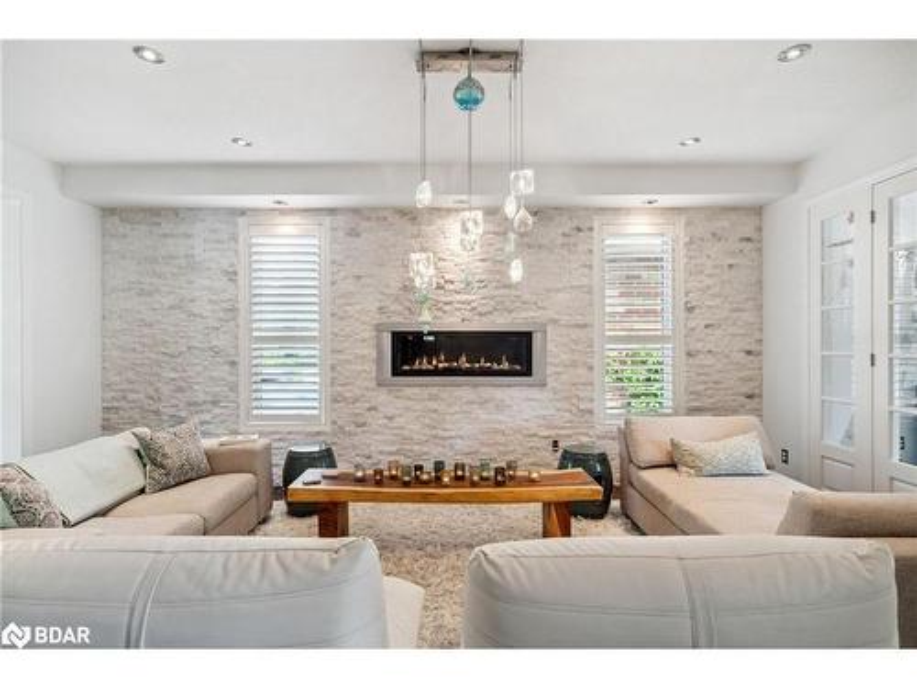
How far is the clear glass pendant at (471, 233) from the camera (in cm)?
283.6
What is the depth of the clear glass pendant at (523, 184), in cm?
266.0
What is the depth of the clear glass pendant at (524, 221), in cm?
276.4
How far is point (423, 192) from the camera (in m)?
2.713
